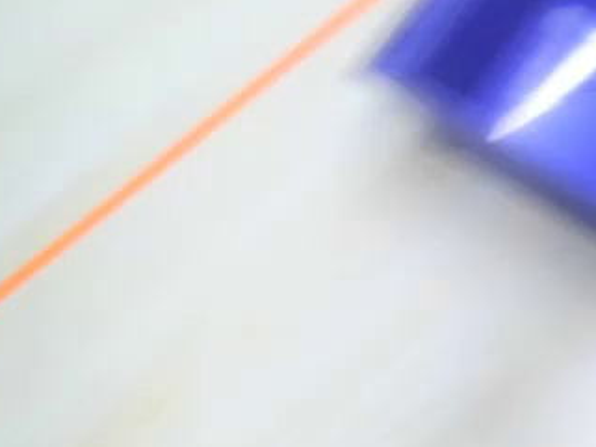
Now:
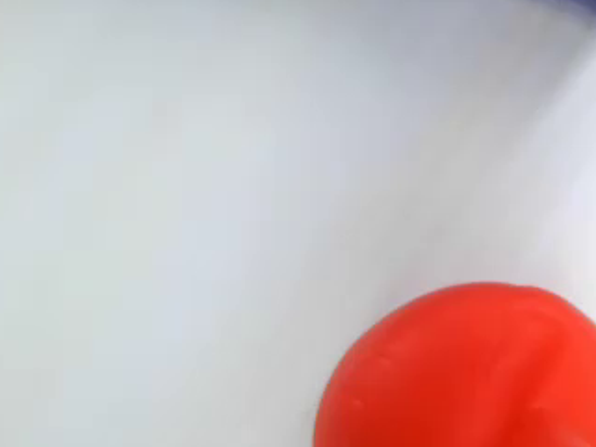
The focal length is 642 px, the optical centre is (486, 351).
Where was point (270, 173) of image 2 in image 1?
out of view
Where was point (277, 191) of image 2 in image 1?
out of view
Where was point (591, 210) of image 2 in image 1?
out of view
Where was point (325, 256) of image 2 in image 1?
out of view
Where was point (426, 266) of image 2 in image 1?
out of view
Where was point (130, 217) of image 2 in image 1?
out of view
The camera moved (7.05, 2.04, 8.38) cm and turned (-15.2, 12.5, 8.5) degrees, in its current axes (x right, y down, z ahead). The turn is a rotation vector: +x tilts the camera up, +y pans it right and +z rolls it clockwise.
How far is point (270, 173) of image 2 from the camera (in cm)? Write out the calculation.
Match in image 1: out of view, so can't triangulate
Estimated depth ≈ 14.8 cm
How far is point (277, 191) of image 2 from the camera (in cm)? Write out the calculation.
Match in image 1: out of view, so can't triangulate
Estimated depth ≈ 14.8 cm
